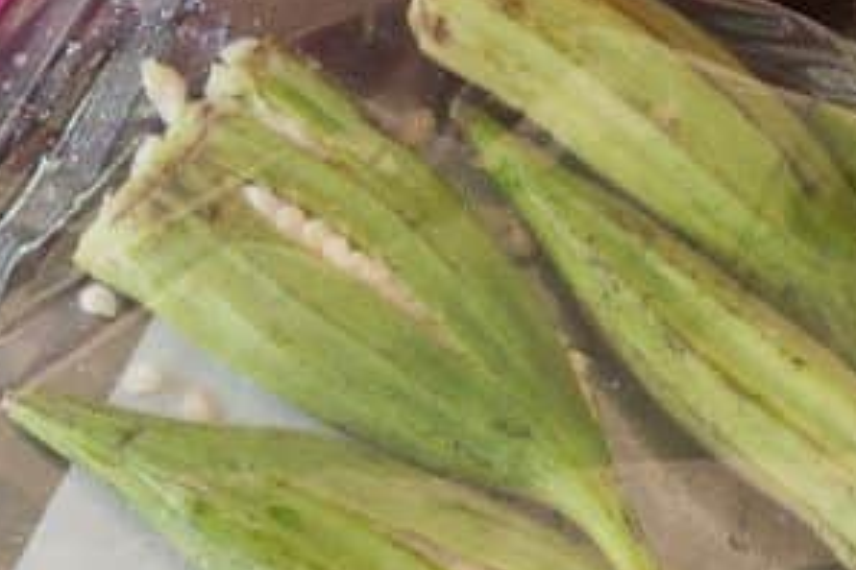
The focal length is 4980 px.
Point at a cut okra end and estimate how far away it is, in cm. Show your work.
Location: (361, 289)
Edge pixels: (162, 133), (655, 559)
Size in the image = √((655 - 162)² + (559 - 133)²) = 652 px
Actual size ≈ 8.7 cm
Depth = focal length · actual size / size in the image = 4980 · 8.7 / 652 = 66.5 cm
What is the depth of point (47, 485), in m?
0.66
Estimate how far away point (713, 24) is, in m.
0.69
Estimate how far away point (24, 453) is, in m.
0.66
